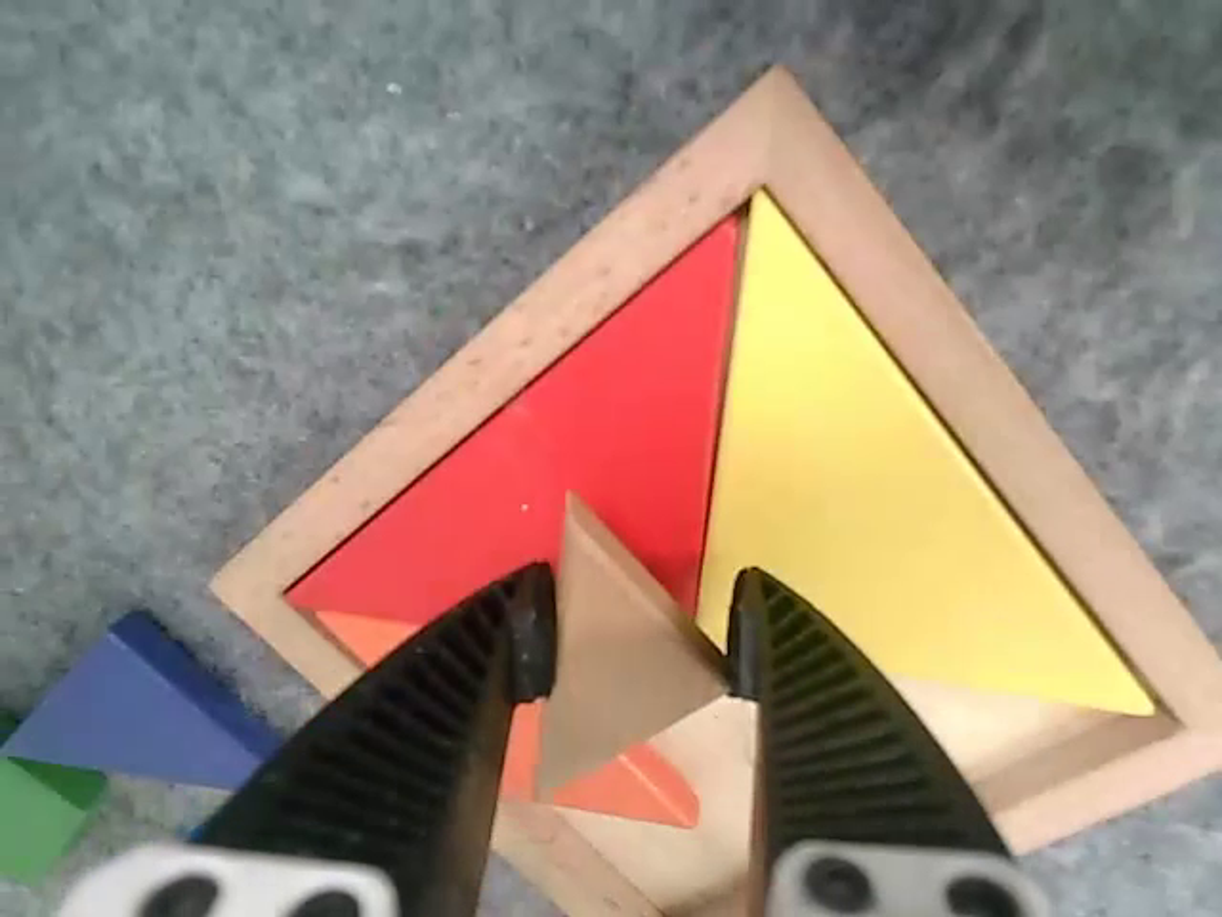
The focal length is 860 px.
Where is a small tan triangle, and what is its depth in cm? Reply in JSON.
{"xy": [638, 667], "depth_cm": 12.0}
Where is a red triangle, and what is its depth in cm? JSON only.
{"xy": [613, 428], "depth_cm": 13.0}
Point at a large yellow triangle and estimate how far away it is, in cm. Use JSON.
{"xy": [846, 491], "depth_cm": 13.2}
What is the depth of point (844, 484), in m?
0.131
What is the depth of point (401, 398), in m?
0.138
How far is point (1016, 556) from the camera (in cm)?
13.4
